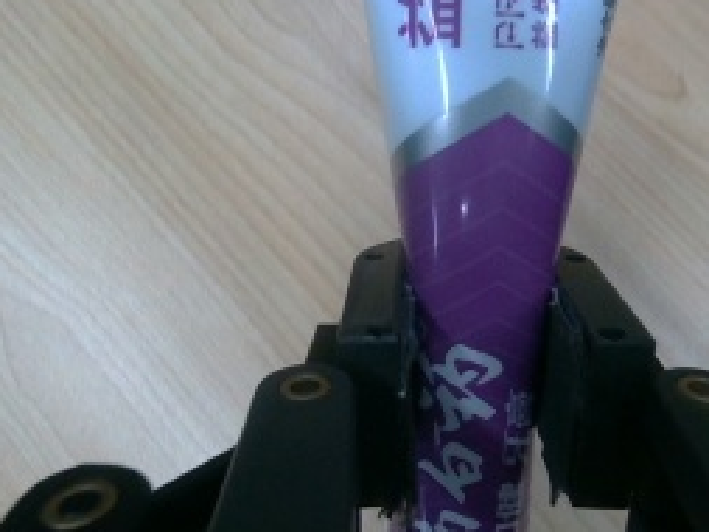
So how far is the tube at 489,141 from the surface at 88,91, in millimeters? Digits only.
181

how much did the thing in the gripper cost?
can't tell from the photo

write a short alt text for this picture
a black robot gripper holds a purple and white tube over a light wood-grain surface.

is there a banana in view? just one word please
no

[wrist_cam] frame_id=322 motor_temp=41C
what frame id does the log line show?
the log line shows frame id 322.

